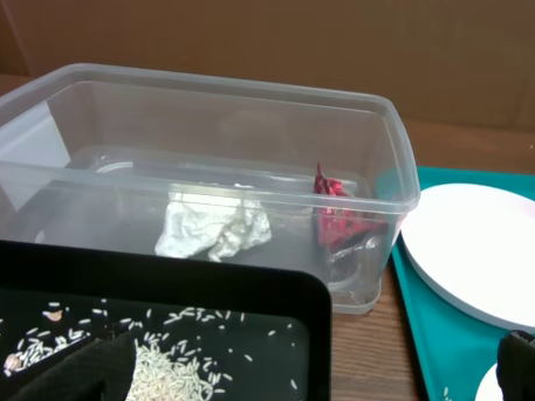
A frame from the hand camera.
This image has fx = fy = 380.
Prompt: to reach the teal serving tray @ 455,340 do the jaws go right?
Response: yes

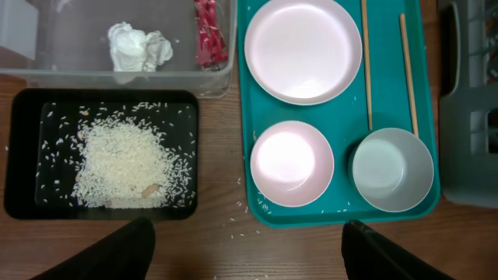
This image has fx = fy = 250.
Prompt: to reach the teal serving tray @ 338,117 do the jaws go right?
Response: yes

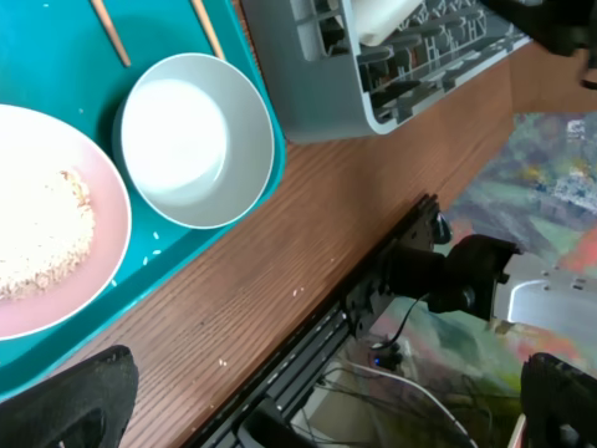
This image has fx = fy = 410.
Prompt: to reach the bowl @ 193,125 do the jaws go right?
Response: no

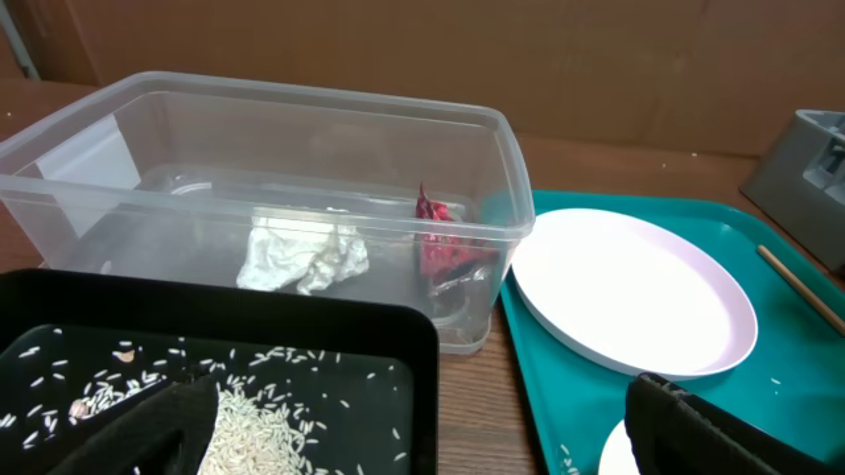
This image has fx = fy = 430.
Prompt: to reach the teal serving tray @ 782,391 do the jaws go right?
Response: yes

